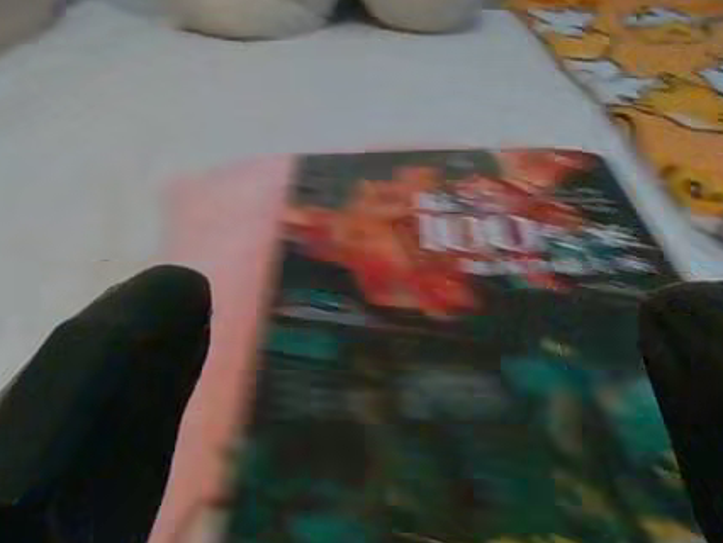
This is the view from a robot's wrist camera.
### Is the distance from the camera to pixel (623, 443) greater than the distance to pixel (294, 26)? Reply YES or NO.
NO

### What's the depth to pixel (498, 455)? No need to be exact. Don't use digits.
Seven inches

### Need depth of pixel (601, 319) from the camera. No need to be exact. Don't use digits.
Nine inches

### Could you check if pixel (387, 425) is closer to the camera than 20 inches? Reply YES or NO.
YES

